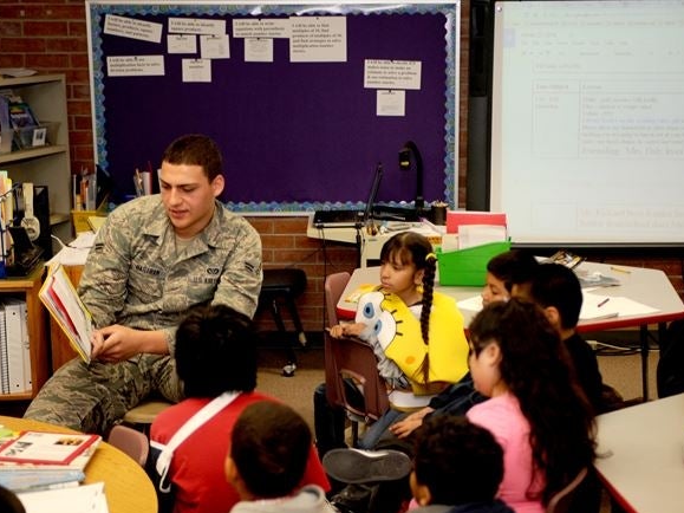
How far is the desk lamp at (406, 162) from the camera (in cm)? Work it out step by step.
Endpoints: (400, 150), (423, 214)
True size ≈ 34.9 cm
Size in pixels = √((423 - 400)² + (214 - 150)²) = 68 px
Focal length ≈ 1050 px
Depth = focal length × true size / size in pixels = 1050 × 34.9 / 68 = 538.9 cm
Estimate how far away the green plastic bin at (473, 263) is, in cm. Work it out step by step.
Endpoints: (437, 257), (510, 247)
True size ≈ 29.3 cm
Size in pixels = √((510 - 437)² + (257 - 247)²) = 74 px
Depth = focal length × true size / size in pixels = 1050 × 29.3 / 74 = 415.7 cm
